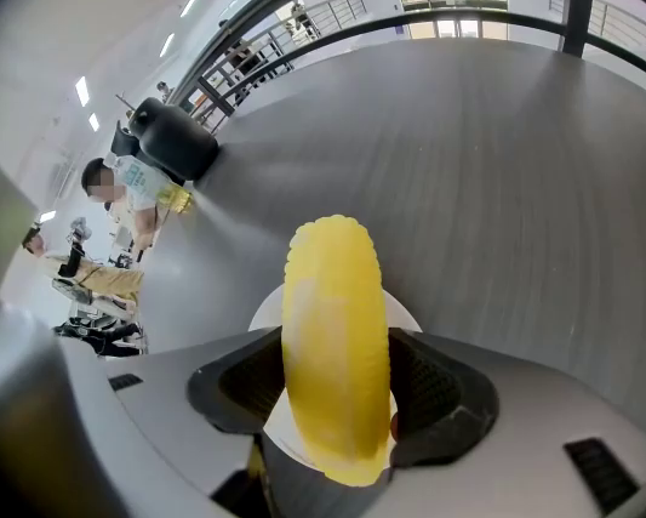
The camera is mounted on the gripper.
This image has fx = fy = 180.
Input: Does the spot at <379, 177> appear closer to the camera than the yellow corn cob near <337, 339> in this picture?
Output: no
